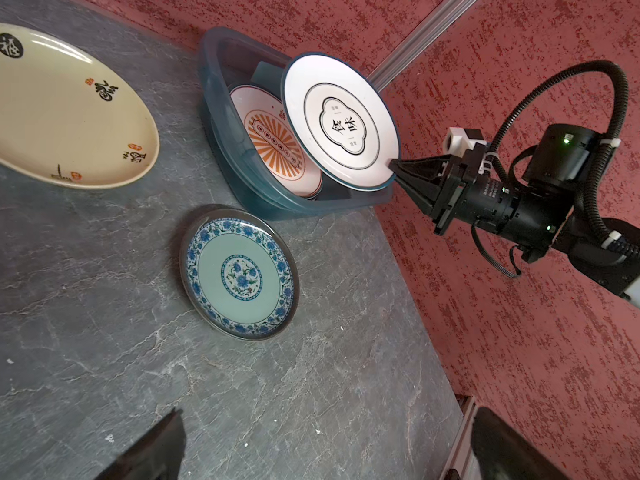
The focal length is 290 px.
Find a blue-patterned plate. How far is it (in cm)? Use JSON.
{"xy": [237, 263], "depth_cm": 34.9}
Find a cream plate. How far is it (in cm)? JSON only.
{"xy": [336, 111], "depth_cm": 37.8}
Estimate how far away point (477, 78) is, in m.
0.605
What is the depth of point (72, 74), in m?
0.289
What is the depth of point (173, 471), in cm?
8.8
